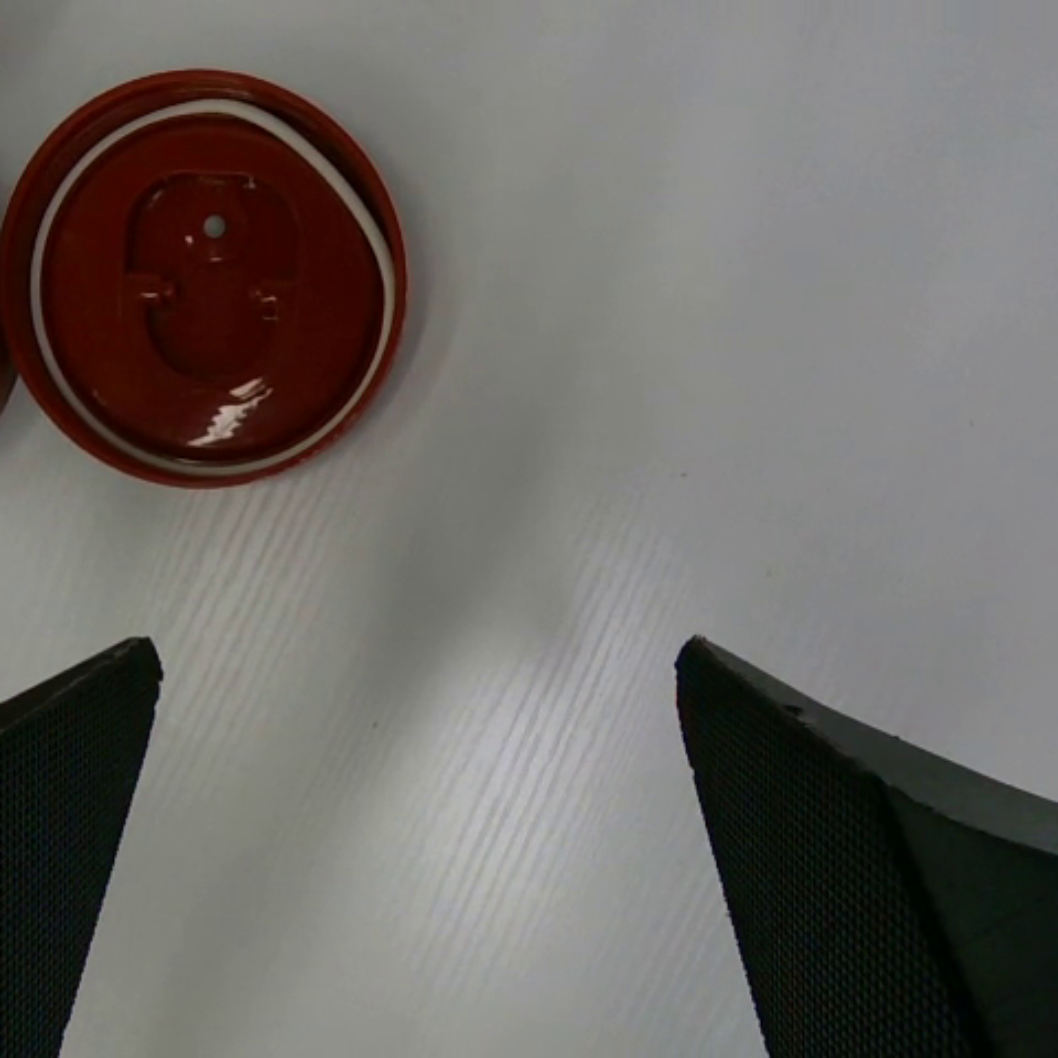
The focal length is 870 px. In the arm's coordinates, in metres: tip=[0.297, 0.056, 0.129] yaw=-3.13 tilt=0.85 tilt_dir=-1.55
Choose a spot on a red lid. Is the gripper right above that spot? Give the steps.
Red lid: pixel (203, 265)
Going straight down, the gripper lands at: (419, 592)
Error right in the picture: about -0.064 m
Error up in the picture: about 0.096 m
Picture right, in the arm's axes = (cos(yaw), sin(yaw)) = (cos(-3.13), sin(-3.13)) = (-1.000, -0.012)
Picture up, in the arm's axes = (-sin(yaw), cos(yaw)) = (0.012, -1.000)
Move = error right * picture right + error up * picture up = -0.064 * (-1.000, -0.012) + 0.096 * (0.012, -1.000) = (0.065, -0.095) m
Target = tip + move = (0.297, 0.056) + (0.065, -0.095) = (0.362, -0.039) m
Length of the move = sqrt(0.065^2 + (-0.095)^2) = 0.115 m
Lined up (within 0.02 m)? 0.115 >= 0.02, so no
